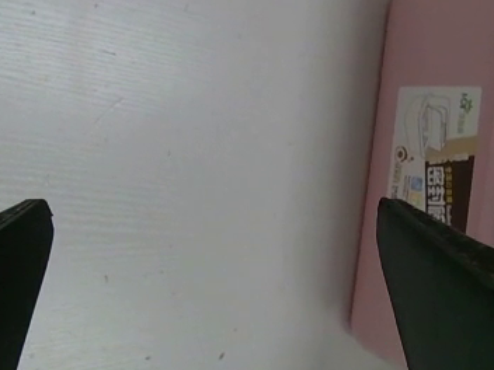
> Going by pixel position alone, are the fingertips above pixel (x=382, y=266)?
Yes.
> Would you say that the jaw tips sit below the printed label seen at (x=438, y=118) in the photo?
Yes.
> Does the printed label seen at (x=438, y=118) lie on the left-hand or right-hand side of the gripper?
Right.
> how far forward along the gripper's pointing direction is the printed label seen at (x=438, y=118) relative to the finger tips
8.9 in.
